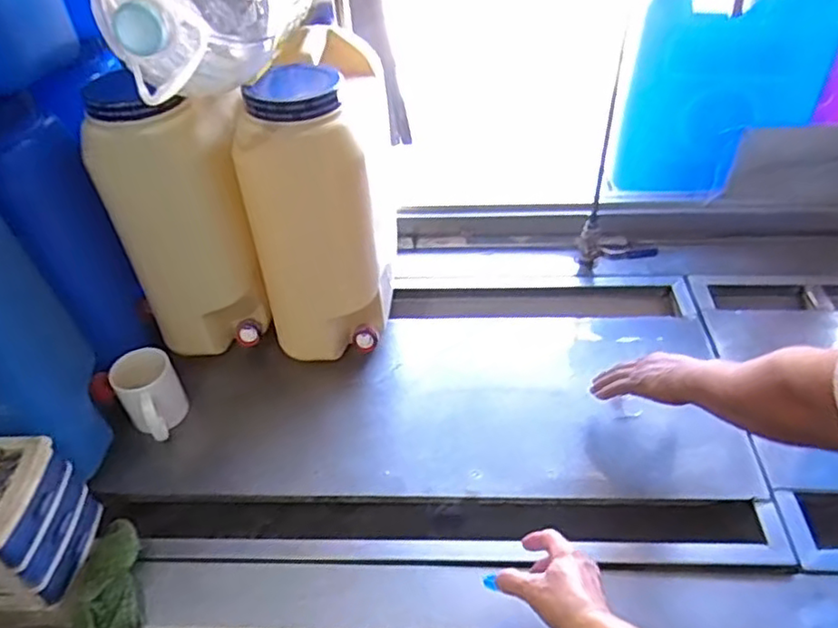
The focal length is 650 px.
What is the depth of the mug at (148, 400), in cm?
90.3
